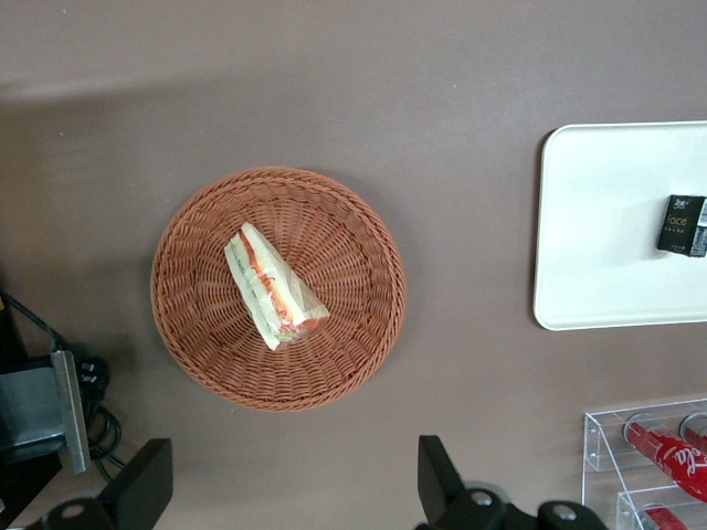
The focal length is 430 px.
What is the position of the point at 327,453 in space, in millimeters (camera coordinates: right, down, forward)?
(-41, 258, 603)

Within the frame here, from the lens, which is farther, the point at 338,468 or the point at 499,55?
the point at 338,468

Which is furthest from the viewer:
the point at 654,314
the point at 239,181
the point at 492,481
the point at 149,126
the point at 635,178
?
the point at 492,481

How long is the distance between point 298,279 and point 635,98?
468 millimetres

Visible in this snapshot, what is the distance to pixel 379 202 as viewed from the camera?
53.2cm

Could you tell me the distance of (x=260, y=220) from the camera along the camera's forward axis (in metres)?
0.514

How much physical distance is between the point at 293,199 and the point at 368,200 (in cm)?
9.2

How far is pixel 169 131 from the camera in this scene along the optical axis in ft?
1.634

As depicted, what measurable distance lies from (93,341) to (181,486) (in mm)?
238

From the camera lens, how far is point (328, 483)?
0.614 m

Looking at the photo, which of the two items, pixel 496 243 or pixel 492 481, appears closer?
pixel 496 243

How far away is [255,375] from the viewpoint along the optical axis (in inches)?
21.47

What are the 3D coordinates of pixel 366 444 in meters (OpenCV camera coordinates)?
(0.014, 0.246, 0.604)

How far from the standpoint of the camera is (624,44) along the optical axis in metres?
0.510

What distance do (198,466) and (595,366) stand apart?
57.6 cm

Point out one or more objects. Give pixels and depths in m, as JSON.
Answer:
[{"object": "tray", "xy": [601, 221], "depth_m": 0.555}, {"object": "sandwich", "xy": [274, 287], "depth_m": 0.442}, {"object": "basket", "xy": [365, 221], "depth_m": 0.478}]

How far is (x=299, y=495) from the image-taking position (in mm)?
615

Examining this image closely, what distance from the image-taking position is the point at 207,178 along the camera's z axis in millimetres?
512
